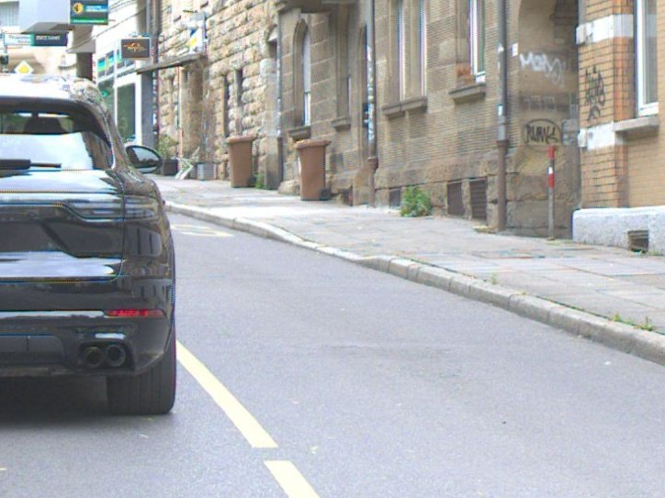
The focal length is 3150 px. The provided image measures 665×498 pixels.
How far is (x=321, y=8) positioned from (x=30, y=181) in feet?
124

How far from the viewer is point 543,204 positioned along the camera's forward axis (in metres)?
36.1

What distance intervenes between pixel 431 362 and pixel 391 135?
27160 mm

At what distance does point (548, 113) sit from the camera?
118 ft

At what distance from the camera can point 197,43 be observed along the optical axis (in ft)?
224

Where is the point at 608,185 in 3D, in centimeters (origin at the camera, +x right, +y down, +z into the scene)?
(315, -72, 3613)

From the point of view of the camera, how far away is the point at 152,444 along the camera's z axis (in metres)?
14.4

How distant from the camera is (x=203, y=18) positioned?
6778 cm

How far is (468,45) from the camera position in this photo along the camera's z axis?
40.3 meters

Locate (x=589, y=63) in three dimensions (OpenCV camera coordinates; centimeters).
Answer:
(293, -210, 3612)

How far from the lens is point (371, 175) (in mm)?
46868

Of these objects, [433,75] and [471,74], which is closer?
[471,74]

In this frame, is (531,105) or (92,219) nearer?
(92,219)

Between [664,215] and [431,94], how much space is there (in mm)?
13491

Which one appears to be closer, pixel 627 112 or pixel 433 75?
pixel 627 112

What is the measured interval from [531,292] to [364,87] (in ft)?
77.3

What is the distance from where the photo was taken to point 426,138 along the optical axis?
141ft

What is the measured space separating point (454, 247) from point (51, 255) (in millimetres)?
19803

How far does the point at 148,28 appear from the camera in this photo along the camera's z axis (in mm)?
76790

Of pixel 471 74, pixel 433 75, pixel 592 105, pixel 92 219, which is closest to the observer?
pixel 92 219

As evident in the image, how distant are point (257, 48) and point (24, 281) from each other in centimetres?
4564

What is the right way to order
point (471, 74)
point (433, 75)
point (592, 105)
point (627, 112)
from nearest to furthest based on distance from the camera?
1. point (627, 112)
2. point (592, 105)
3. point (471, 74)
4. point (433, 75)

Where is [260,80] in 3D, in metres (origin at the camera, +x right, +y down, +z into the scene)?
(-1.36, -3.17, 59.49)
